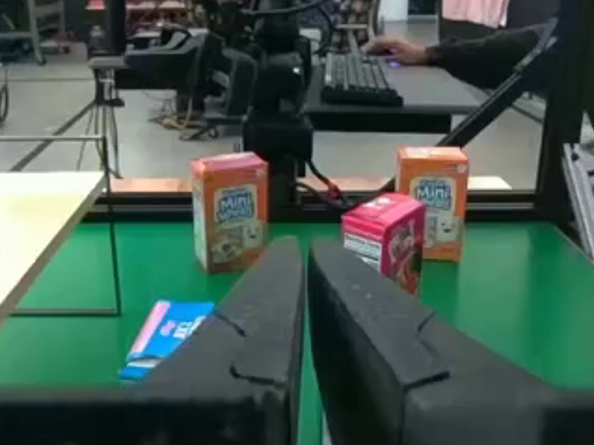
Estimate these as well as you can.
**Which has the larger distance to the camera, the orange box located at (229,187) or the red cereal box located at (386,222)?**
orange box

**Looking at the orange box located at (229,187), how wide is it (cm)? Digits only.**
8.0

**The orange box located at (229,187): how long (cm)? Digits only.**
12.7

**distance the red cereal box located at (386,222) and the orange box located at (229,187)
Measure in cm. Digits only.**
19.8

